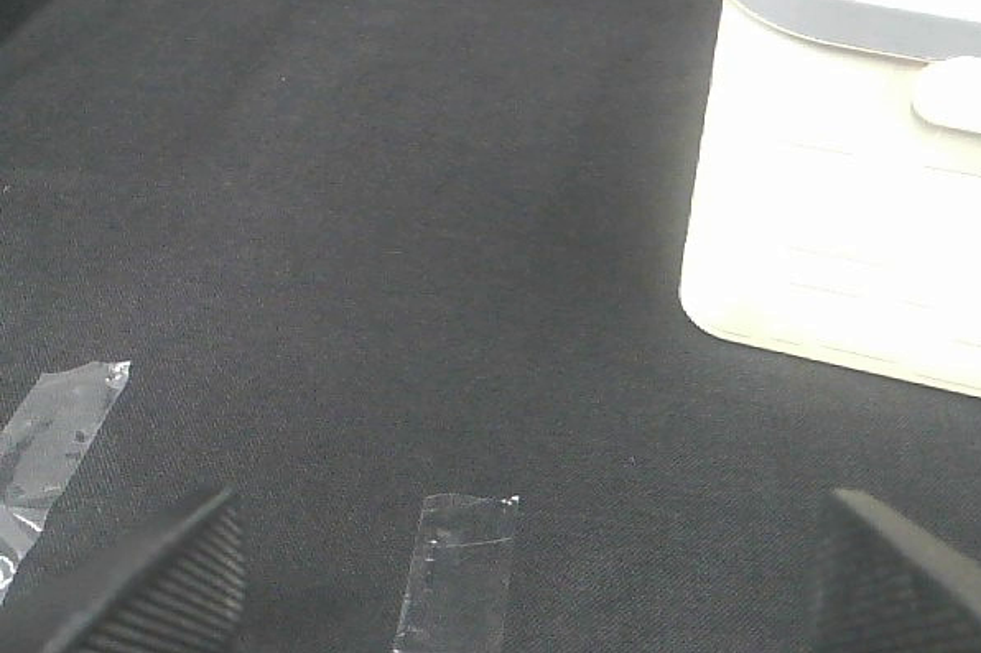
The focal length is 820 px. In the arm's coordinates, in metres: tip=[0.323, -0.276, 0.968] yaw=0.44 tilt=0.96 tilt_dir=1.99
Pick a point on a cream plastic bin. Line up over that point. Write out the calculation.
Cream plastic bin: at (856, 249)
Going straight down, the gripper lands: below the image
Error right in the image ~ 0.139 m
Error up in the image ~ 0.170 m
Image right, in the arm's axes = (cos(yaw), sin(yaw)) = (cos(0.44), sin(0.44)) = (0.905, 0.426)
Image up, in the arm's axes = (-sin(yaw), cos(yaw)) = (-0.426, 0.905)
Move = error right * image right + error up * image up = 0.139 * (0.905, 0.426) + 0.170 * (-0.426, 0.905) = (0.053, 0.213) m
Target = tip + move = (0.323, -0.276) + (0.053, 0.213) = (0.376, -0.063) m
Distance to move = sqrt(0.053**2 + 0.213**2) = 0.219 m
Lined up already (within 0.02 m)? 0.219 >= 0.02, so no
